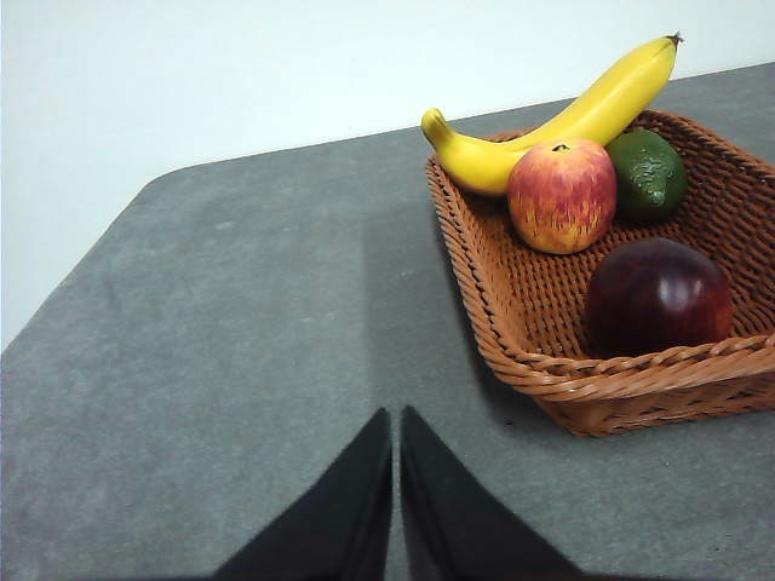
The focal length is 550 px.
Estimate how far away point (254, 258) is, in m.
0.47
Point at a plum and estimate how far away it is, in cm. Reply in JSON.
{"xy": [656, 297], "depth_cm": 24.3}
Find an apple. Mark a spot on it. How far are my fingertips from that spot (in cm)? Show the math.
Where the fingertips would meet: pixel (401, 423), depth ≈ 12.3 cm
Apple: pixel (563, 195), depth ≈ 34.0 cm
Forward = object depth − fingertip depth = 34.0 − 12.3 = 21.7 cm
Right of the fingertips ≈ 10.2 cm
Down from the fingertips ≈ -8.9 cm
Straight-line distance = √(forward² + right² + down²) = √(21.7² + 10.2² + (-8.9)²) = 25.6 cm
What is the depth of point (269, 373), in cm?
33.7
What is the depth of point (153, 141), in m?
0.70
